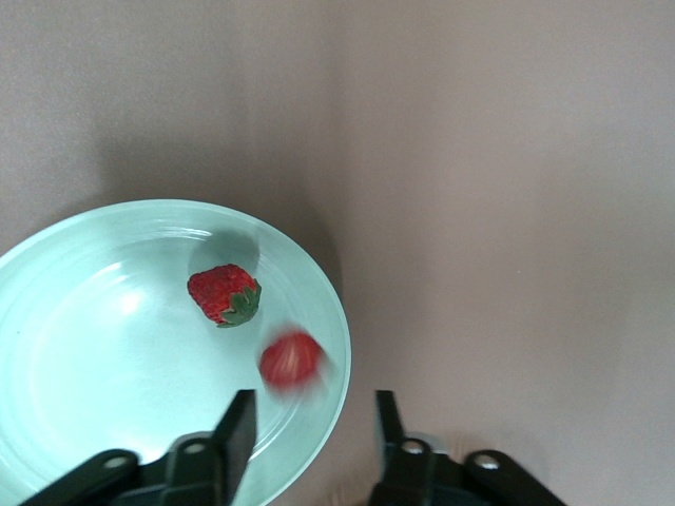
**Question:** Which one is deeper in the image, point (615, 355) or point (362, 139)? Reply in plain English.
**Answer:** Point (615, 355) sits farther back.

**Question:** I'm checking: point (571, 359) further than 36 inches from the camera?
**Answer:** nope

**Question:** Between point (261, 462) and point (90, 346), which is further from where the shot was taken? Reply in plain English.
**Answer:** Point (261, 462) is deeper.

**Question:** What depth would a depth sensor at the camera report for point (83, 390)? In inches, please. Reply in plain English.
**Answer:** The camera is 8.5 inches from point (83, 390).

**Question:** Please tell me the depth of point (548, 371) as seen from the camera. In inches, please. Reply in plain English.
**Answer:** Point (548, 371) sits about 14.1 inches away.

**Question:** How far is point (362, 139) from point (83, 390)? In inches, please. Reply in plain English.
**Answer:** About 8.2 inches.

